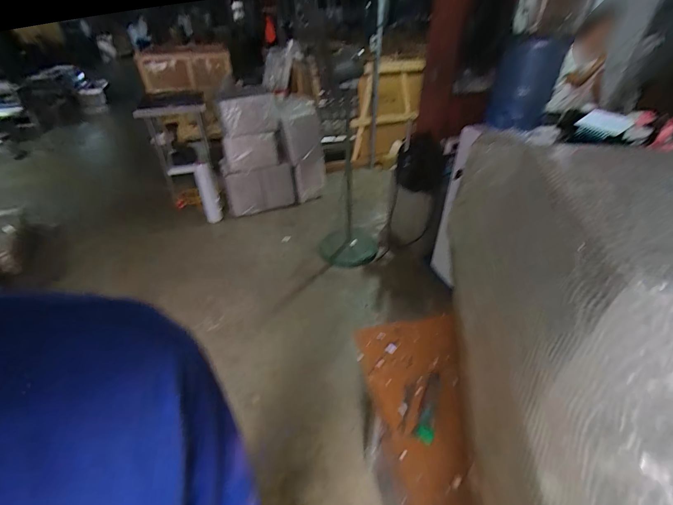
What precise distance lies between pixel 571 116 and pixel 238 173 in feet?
7.118

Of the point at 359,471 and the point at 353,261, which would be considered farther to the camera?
the point at 353,261

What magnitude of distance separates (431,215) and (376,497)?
1.565m

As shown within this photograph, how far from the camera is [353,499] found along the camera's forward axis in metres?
1.131

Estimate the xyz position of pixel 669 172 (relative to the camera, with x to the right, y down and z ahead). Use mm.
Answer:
(479, -115, 453)

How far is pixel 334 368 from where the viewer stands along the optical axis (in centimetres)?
152.4

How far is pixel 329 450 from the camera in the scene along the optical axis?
1261mm

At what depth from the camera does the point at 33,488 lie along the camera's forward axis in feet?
0.446

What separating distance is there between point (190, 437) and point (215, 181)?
2.761 meters

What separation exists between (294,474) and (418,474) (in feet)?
2.773

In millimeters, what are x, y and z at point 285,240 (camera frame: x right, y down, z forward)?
(-405, -92, 2491)

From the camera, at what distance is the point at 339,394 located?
1.401 metres

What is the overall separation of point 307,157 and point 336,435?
219.6 cm

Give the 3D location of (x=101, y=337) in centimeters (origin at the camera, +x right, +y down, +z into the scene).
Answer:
(-13.0, 4.7, 17.3)

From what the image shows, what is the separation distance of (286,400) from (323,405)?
0.188m

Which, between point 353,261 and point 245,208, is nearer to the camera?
point 353,261

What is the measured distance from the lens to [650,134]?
134.0 cm

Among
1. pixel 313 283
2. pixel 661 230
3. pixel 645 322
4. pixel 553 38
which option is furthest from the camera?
pixel 313 283

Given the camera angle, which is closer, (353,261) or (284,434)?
(284,434)

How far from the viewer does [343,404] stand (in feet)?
4.476

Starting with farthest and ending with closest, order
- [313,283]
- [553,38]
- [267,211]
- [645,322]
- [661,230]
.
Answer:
[267,211] > [313,283] > [553,38] > [661,230] > [645,322]

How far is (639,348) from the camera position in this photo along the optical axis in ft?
0.872

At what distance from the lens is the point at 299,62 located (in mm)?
2292
